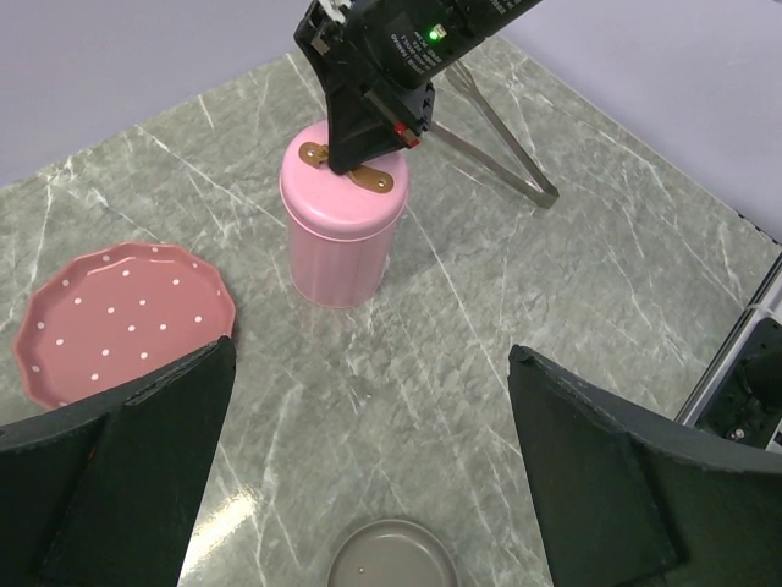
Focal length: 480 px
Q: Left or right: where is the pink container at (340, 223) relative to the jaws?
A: Left.
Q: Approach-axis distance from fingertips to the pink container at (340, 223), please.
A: 8.3 inches along the approach axis.
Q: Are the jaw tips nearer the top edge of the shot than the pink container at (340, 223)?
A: No.
